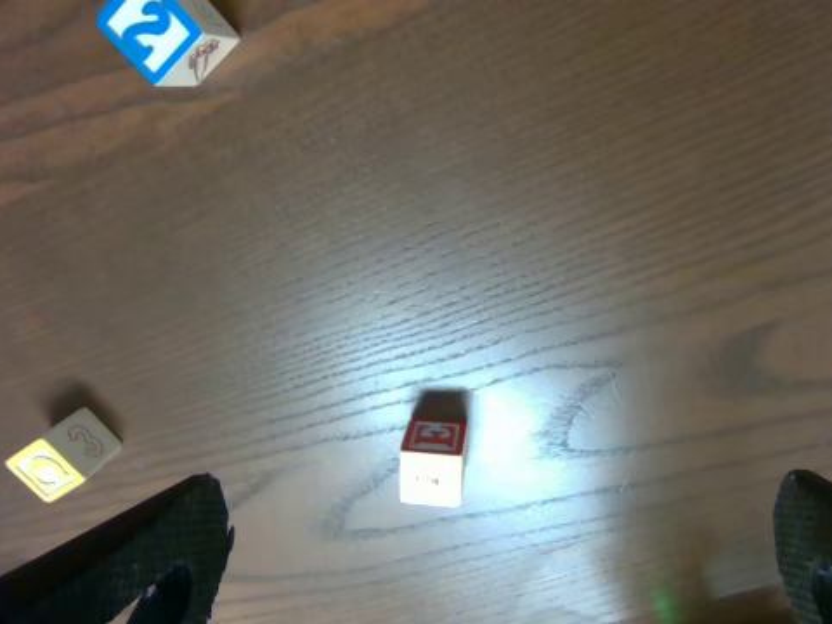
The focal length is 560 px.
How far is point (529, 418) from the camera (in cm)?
29.0
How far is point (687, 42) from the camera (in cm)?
22.2
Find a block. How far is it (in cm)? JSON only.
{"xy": [59, 460], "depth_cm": 27.7}
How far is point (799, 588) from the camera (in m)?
0.088
